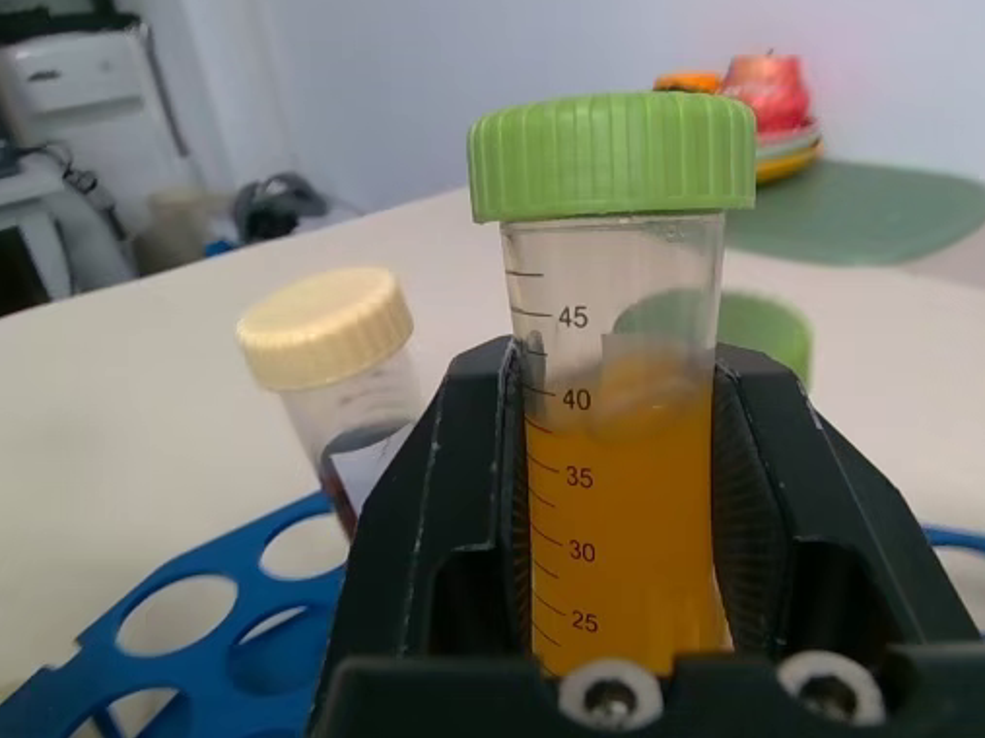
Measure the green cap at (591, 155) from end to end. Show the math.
Actual span ≈ 3.0 cm
Endpoints: (468, 163), (755, 146)
Span in the image = sqrt((755 - 468)^2 + (163 - 146)^2) = 288 px
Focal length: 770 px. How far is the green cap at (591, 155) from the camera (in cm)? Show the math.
Depth = focal length * actual span / span in the image = 770 * 3.0 / 288 = 8.0 cm
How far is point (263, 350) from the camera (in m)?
0.15
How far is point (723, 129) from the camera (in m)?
0.08
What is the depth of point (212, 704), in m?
0.15
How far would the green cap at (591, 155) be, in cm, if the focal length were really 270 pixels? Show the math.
Depth = focal length * actual span / span in the image = 270 * 3.0 / 288 = 2.8 cm
